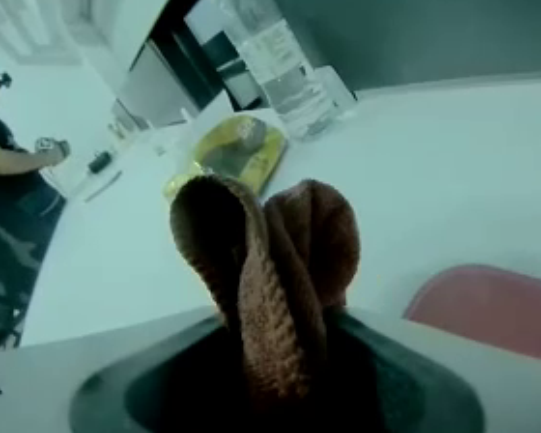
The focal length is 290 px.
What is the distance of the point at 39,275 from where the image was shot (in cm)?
61.3

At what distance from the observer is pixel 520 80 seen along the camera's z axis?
17.8cm

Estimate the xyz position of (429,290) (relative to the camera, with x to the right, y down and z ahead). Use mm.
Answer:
(81, 41, 142)

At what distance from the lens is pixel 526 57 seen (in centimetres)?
15.9

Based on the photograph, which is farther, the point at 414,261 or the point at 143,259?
the point at 143,259

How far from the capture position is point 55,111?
2.38 m

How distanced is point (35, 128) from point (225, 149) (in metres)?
3.12

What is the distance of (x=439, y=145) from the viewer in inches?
8.01

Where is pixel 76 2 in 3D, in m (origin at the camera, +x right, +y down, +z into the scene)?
(-1.472, -1.488, 1.569)

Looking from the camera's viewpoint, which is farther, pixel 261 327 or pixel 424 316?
pixel 424 316

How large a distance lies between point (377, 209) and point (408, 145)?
7.0cm

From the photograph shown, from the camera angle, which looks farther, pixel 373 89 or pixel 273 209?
pixel 373 89

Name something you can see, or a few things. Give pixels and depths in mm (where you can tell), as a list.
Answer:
- clear bottle (269, 62)
- bunched cloth (269, 277): 79 mm

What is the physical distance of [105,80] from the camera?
2.02 meters

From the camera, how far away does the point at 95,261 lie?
0.46 m

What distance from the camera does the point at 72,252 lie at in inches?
22.69

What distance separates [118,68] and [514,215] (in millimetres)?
2609

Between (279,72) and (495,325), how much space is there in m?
0.28
